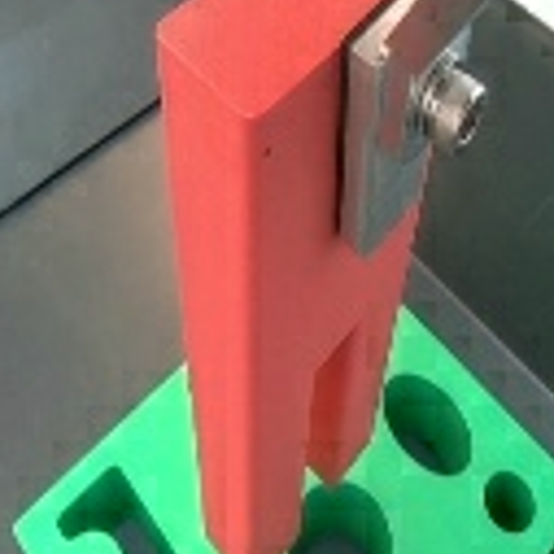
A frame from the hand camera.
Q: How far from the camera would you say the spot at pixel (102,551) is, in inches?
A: about 13.3 in
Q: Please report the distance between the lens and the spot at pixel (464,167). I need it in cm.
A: about 44.6 cm
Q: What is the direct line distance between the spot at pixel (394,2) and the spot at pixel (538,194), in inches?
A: about 12.8 in
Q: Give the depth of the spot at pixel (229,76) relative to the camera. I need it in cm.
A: about 11.1 cm
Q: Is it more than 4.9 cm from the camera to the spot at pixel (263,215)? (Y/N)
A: Y
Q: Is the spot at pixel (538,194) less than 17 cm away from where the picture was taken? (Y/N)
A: N
